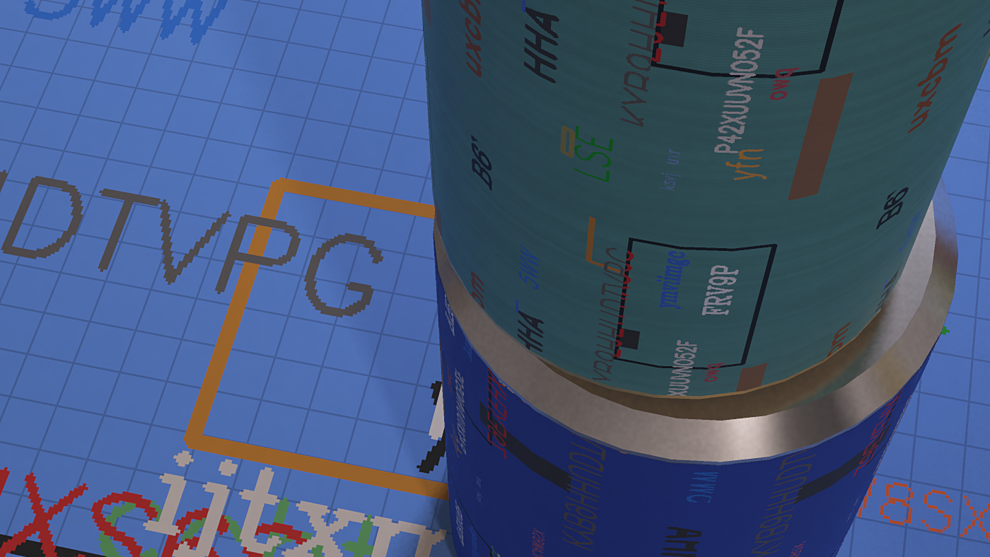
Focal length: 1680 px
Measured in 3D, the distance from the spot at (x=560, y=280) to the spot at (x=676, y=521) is 54 millimetres.
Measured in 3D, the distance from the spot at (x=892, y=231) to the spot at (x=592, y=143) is 44 millimetres.
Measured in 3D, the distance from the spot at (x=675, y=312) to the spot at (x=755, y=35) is 51 millimetres.
